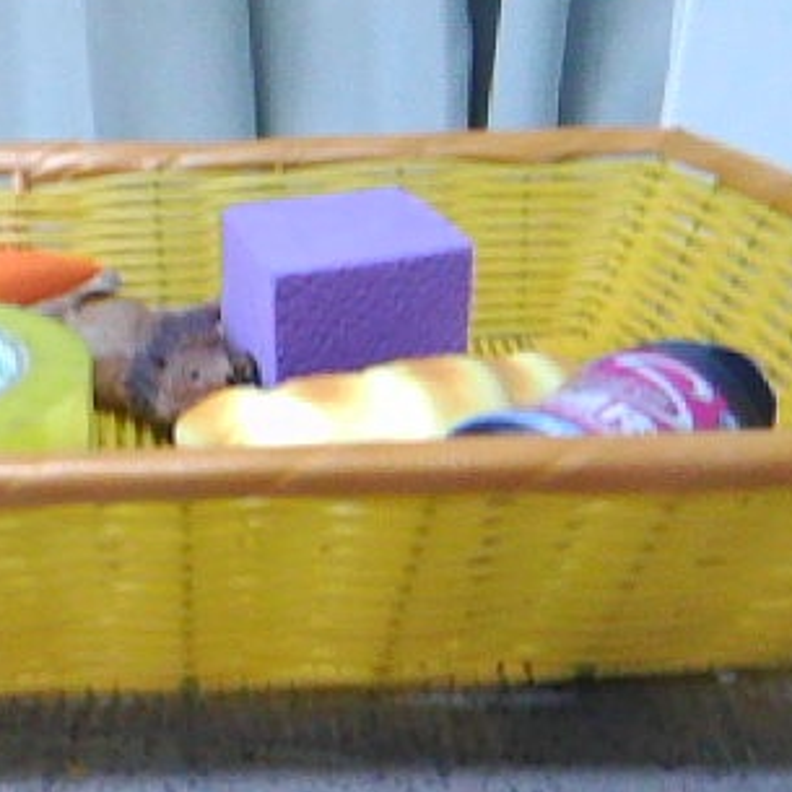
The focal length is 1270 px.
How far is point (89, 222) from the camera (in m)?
0.454
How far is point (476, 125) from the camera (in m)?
0.616
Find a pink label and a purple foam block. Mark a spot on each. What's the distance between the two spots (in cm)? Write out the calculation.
Pink label: at (629, 393), depth: about 27.5 cm
Purple foam block: at (351, 279), depth: about 34.5 cm
Difference across the image: about 6.7 cm
Depth difference = 34.5 - 27.5 = 7.0 cm
Distance = sqrt(difference across the image^2 + depth difference^2) = sqrt(6.7^2 + 7.0^2) = 9.7 cm
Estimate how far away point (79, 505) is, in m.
0.206
